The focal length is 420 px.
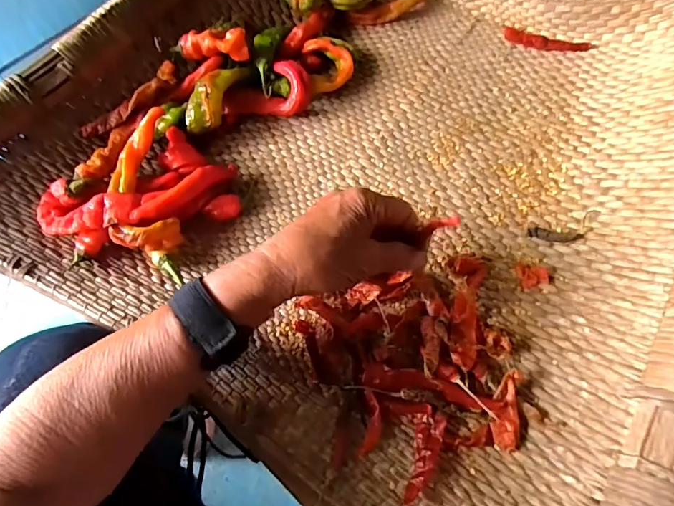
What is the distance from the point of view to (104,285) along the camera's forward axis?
0.363 metres

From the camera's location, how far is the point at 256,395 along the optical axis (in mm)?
333

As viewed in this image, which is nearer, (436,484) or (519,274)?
(436,484)

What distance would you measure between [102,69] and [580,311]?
0.504m

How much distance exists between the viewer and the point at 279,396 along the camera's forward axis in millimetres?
337

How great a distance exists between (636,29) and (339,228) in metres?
0.468

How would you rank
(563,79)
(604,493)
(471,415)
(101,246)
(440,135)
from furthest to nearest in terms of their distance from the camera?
(563,79) > (440,135) > (101,246) > (471,415) > (604,493)

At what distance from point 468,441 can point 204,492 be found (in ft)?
1.567

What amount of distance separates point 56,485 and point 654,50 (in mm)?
662

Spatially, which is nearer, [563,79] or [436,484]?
[436,484]

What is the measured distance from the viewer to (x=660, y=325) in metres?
0.322

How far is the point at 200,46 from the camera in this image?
428mm

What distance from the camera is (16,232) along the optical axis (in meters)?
0.368

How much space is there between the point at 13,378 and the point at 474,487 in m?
0.325

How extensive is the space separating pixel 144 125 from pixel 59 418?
259 mm

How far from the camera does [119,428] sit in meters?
0.235

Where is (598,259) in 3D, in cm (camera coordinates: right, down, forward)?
(22.5, 0.5, 38.2)

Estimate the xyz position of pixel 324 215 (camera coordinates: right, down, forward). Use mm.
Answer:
(-9, -24, 272)

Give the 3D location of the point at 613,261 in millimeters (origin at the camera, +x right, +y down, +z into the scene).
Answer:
(233, 7, 373)

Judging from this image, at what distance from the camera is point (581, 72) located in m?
0.504

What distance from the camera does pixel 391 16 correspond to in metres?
0.531

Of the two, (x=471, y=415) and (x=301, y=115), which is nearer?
(x=471, y=415)

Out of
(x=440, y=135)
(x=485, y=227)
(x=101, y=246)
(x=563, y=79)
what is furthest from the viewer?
(x=563, y=79)
